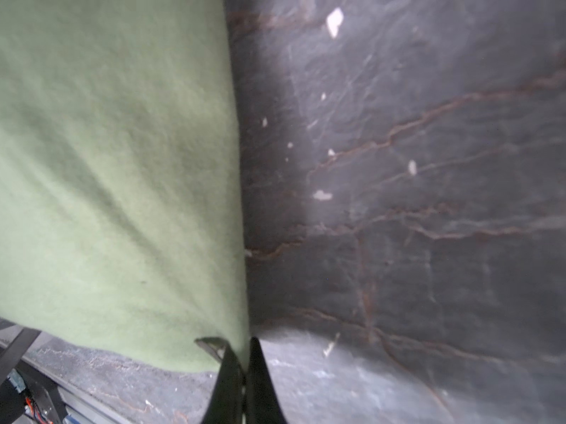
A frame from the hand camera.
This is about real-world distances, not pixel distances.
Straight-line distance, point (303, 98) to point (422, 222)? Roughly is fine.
5 cm
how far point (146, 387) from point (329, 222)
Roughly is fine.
19 cm
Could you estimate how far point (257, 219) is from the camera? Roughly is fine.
10 cm
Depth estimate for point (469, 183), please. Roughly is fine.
7 cm
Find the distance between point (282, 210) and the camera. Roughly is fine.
9 cm
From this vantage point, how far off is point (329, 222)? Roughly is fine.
9 cm
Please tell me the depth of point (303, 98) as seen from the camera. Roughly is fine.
8 cm
